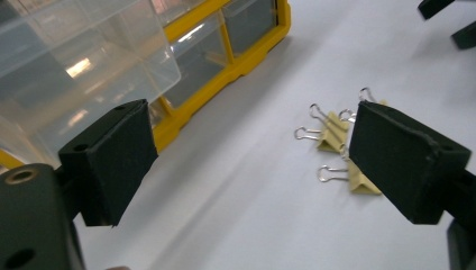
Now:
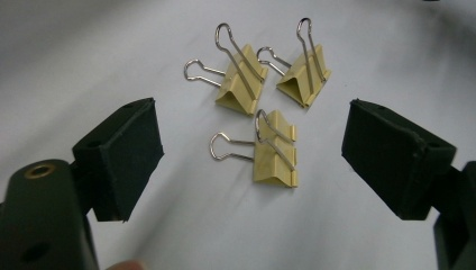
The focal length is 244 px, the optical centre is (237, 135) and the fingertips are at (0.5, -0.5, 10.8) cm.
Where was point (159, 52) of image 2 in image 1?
[279, 127]
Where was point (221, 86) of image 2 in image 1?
[319, 138]
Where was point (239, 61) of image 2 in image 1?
[327, 122]
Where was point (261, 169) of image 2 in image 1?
[352, 181]
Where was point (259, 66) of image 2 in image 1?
[342, 123]
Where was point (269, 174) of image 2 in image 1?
[358, 183]
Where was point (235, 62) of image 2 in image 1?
[324, 123]
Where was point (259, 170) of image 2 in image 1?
[352, 183]
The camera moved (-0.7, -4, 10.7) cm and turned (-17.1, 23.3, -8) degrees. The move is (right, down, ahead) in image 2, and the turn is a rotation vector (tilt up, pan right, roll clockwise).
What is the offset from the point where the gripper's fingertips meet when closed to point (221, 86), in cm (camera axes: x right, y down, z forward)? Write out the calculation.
Match in image 1: (319, 138)
Lens distortion: small
With the camera's turn undone = (319, 138) rotated by (17.1, -23.3, 8) degrees = (221, 69)
Parallax in y = 69 - 86 = -17 px
Pixels from centre = 69 - 135 = -66 px
Depth = (focal length · move down - pixels from centre · move ahead) / parallax = (244 · (-4) - (-66) · 10.7) / (-17) = (-976 - (-706.2)) / (-17) = -269.8 / (-17) = 15.9 cm
Right of the camera = (x - centre x) · depth / focal length = (221 - 237) · 15.9 / 244 = -1.0 cm
Down from the camera = (y - centre y) · depth / focal length = (86 - 135) · 15.9 / 244 = -3.2 cm
From the fingertips = (right, down, depth) - fingertips = (-1.0, -3.2, 15.9) - (0.5, -0.5, 10.8) = (-1.5, -2.7, 5.1) cm
Would closing now pinch that exact spot? no
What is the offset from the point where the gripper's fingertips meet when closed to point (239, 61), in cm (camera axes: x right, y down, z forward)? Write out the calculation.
Match in image 1: (327, 122)
Lens distortion: small
With the camera's turn undone = (327, 122) rotated by (17.1, -23.3, 8) degrees = (232, 54)
Parallax in x = 232 - 239 = -7 px, too small to triangulate
Depth ≈ 15.9 cm
Right of the camera = (x - centre x) · depth / focal length = (239 - 237) · 15.9 / 244 = 0.1 cm
Down from the camera = (y - centre y) · depth / focal length = (61 - 135) · 15.9 / 244 = -4.8 cm
From the fingertips = (right, down, depth) - fingertips = (0.1, -4.8, 15.9) - (0.5, -0.5, 10.8) = (-0.4, -4.3, 5.1) cm
Would closing now pinch that exact spot? no
